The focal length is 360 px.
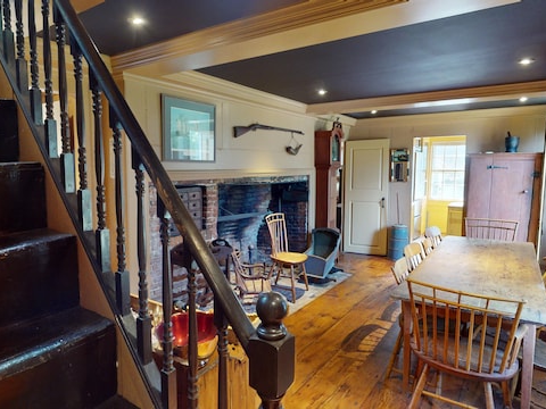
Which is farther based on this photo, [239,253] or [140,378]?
[239,253]

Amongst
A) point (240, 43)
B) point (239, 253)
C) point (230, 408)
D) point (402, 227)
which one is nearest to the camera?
point (230, 408)

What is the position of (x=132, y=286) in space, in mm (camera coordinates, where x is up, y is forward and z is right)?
(-699, 2987, -1194)

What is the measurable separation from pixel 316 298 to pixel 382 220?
2.76 metres

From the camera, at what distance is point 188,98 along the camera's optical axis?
11.2ft

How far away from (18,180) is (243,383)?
1273mm

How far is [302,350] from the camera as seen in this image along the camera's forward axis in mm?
3138

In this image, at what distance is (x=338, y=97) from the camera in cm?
478

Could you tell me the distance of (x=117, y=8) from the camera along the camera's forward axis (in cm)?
200

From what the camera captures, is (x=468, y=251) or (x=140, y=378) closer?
(x=140, y=378)

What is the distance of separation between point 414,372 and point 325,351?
2.28 ft

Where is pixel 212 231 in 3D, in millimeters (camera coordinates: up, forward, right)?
(-290, 3887, -668)

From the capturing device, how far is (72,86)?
2605mm

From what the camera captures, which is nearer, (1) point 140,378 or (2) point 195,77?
(1) point 140,378

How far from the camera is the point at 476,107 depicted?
5687mm

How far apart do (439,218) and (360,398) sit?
6182mm

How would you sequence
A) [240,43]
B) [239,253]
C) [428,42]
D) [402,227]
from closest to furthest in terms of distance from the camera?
[240,43]
[428,42]
[239,253]
[402,227]

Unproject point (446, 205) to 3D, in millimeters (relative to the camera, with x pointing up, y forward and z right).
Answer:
(-12, 7729, 3573)

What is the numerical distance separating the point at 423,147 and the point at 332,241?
3.39 m

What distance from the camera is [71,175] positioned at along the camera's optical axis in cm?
125

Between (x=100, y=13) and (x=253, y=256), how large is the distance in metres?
3.69

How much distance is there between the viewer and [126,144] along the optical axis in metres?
2.81

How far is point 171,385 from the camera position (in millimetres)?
1002
